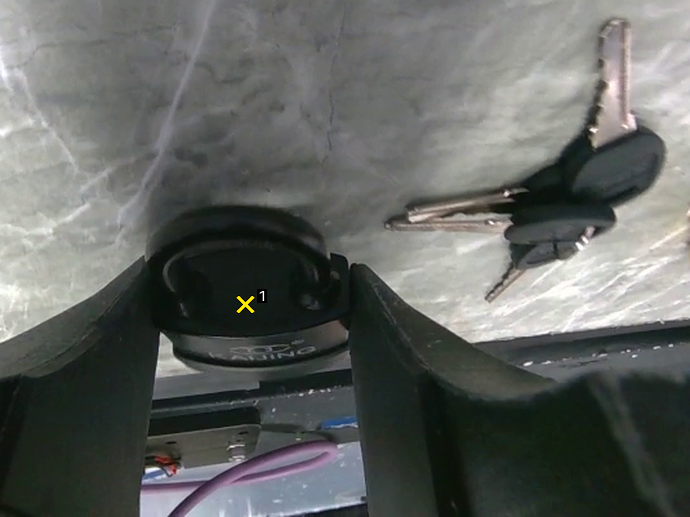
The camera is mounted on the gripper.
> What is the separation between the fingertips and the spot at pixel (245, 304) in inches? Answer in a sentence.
That's about 0.6 inches.
